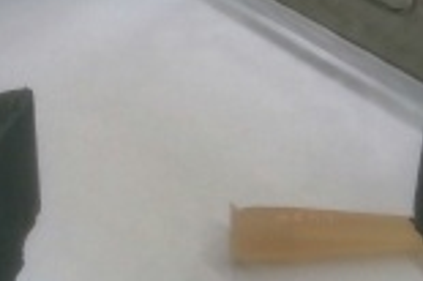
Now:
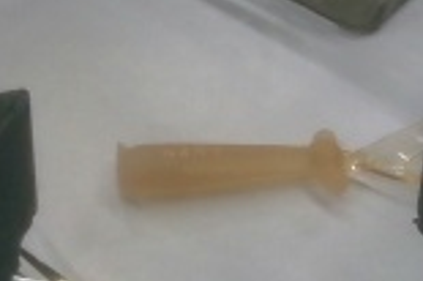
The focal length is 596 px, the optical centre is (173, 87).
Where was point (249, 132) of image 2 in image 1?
[353, 197]
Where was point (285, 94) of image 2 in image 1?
[386, 159]
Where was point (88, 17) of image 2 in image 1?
[181, 69]
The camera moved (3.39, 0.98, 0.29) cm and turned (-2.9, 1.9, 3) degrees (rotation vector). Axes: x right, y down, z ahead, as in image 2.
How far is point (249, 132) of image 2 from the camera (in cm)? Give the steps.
Match in image 1: (353, 197)
Lens distortion: small
With the camera's turn undone = (353, 197) rotated by (2.9, -1.9, -3) degrees = (335, 156)
Shift in x = 335 - 249 = 86 px
Pixels from centre = 335 - 173 = 162 px
Depth = (focal length × move right - pixels from centre × move ahead) / shift = (596 × 3.39 - 162 × 0.29) / 86 = (2020.44 - 46.98) / 86 = 1973.46 / 86 = 22.9 cm
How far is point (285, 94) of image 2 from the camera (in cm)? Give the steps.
Match in image 1: (386, 159)
Lens distortion: small
With the camera's turn undone = (386, 159) rotated by (2.9, -1.9, -3) degrees = (366, 117)
Shift in x = 366 - 285 = 81 px
Pixels from centre = 366 - 173 = 193 px
Depth = (focal length × move right - pixels from centre × move ahead) / shift = (596 × 3.39 - 193 × 0.29) / 81 = (2020.44 - 55.97) / 81 = 1964.47 / 81 = 24.3 cm
